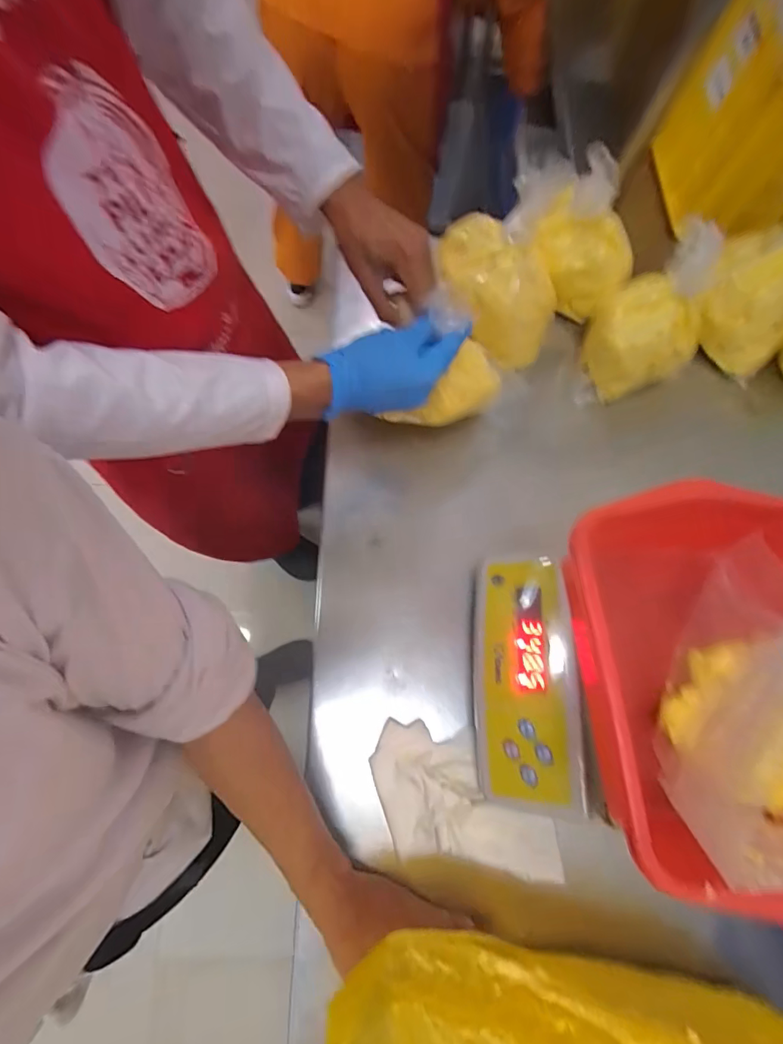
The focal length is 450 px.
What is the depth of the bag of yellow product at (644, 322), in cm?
56.3
